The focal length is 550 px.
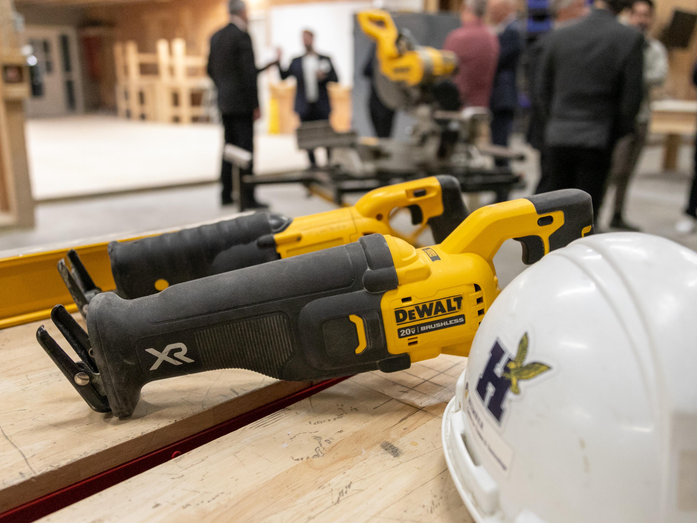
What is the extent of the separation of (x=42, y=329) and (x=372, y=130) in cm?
753

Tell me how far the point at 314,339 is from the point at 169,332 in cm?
30

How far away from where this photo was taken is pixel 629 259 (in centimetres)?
82

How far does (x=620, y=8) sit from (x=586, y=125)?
0.64 m

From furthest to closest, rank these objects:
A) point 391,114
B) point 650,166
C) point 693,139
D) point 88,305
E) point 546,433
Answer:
1. point 693,139
2. point 650,166
3. point 391,114
4. point 88,305
5. point 546,433

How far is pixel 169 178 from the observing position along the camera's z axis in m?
6.29

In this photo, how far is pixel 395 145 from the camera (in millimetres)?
4030

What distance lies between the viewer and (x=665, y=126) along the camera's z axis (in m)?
6.49

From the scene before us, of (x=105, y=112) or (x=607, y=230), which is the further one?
(x=105, y=112)

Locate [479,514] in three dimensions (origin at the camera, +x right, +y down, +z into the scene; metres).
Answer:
(0.20, 0.39, 0.86)

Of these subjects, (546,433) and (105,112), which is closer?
(546,433)

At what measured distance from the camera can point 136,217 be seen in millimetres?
4872

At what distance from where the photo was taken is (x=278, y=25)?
1160 cm

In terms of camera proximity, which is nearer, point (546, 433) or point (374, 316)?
point (546, 433)

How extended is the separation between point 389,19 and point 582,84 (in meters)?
1.36

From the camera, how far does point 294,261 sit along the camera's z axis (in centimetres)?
118

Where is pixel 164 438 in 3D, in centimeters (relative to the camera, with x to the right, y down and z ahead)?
(-40, 38, 119)

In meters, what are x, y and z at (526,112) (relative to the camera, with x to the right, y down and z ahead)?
(3.65, -3.05, 11.28)

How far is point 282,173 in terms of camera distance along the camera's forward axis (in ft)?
20.5

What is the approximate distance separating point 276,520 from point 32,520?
506mm

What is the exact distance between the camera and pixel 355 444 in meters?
1.15

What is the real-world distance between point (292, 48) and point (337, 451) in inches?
454

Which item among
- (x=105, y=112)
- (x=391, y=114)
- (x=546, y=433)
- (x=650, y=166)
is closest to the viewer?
(x=546, y=433)
